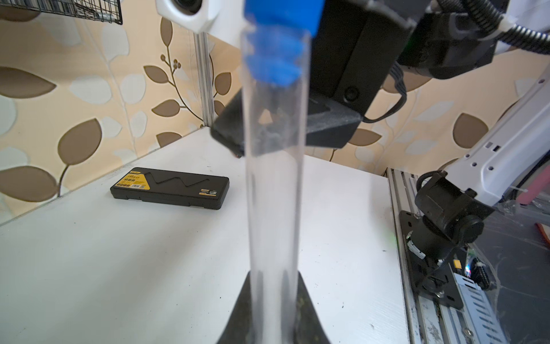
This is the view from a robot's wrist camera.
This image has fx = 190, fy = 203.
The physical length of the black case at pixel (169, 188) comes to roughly 25.0 centimeters.
